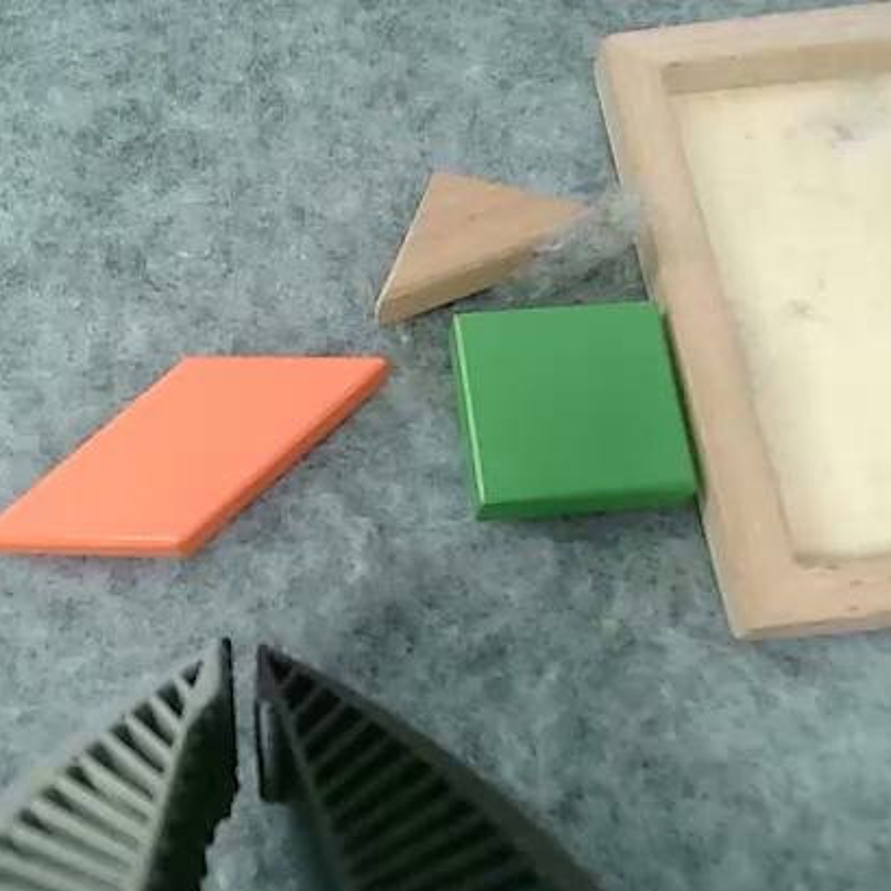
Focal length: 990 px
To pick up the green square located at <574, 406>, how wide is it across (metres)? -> Approximately 0.034 m.
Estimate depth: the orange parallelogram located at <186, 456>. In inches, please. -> Estimated at 6.2 in.
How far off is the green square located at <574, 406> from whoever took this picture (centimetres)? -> The green square located at <574, 406> sits about 15.4 cm away.
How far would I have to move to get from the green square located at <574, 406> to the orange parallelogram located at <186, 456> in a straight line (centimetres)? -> The distance is about 6.1 cm.
